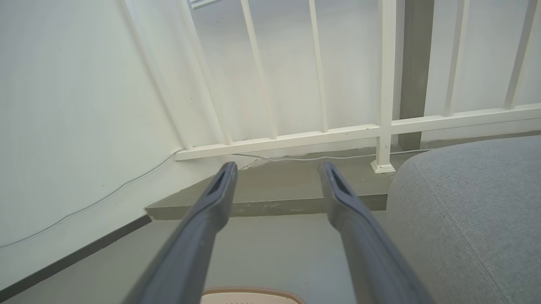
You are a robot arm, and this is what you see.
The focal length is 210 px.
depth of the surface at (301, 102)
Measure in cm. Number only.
96.6

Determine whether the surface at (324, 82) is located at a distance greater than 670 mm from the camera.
Yep

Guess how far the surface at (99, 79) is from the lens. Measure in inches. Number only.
27.6

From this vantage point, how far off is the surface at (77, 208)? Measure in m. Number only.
0.762

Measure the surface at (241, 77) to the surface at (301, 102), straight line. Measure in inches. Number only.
11.8

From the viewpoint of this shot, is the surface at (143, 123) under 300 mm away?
Nope

